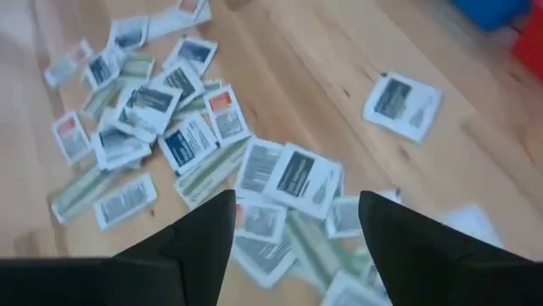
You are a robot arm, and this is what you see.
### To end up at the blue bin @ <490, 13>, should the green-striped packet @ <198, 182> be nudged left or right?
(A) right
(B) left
A

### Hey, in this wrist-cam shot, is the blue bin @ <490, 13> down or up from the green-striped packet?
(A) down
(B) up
B

